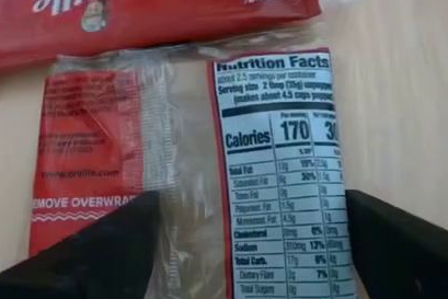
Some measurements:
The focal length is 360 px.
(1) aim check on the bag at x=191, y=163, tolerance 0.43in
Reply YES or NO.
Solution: NO
